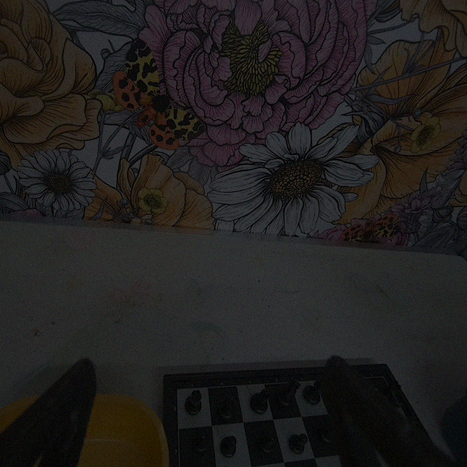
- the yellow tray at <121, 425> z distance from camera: 25.6 cm.
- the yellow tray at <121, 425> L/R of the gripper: Left.
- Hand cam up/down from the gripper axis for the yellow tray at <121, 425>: Down.
